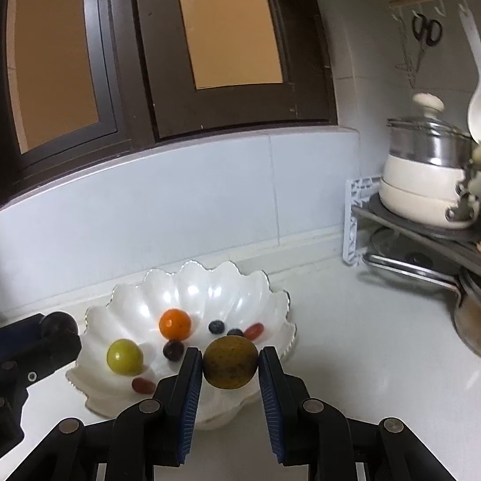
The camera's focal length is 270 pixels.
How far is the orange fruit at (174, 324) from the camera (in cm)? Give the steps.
Physical span ≈ 4.4 cm
Edge pixels: (159, 324), (190, 324)
Apparent span = 190 - 159 = 31 px
Depth = focal length · physical span / apparent span = 270 · 4.4 / 31 = 38.3 cm
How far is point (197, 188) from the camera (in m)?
0.408
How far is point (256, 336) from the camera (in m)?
0.348
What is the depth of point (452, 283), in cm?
29.2
